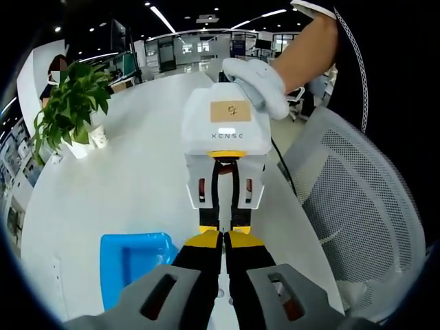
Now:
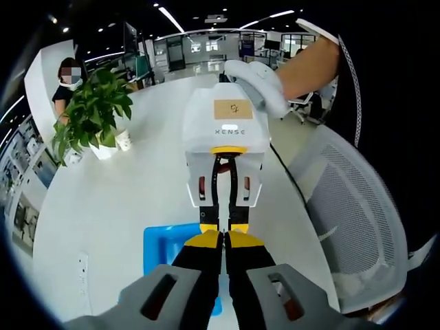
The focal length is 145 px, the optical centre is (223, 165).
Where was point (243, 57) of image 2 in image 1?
[234, 57]
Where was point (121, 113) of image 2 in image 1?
[95, 106]
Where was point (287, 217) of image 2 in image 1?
[282, 222]
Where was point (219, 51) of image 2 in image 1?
[210, 51]
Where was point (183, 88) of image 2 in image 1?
[168, 84]
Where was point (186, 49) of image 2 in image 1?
[177, 49]
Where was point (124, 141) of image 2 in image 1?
[99, 137]
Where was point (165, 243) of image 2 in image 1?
[129, 253]
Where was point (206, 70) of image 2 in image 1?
[197, 70]
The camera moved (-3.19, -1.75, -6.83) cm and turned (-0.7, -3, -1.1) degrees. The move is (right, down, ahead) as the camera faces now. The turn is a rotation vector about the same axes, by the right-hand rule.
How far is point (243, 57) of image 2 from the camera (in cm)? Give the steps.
Same point in image 1: (234, 57)
Lens distortion: too large to triangulate
Depth ~ 416.9 cm
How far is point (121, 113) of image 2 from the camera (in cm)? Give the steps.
Same point in image 1: (95, 106)
Lens distortion: too large to triangulate
Depth ~ 37.6 cm
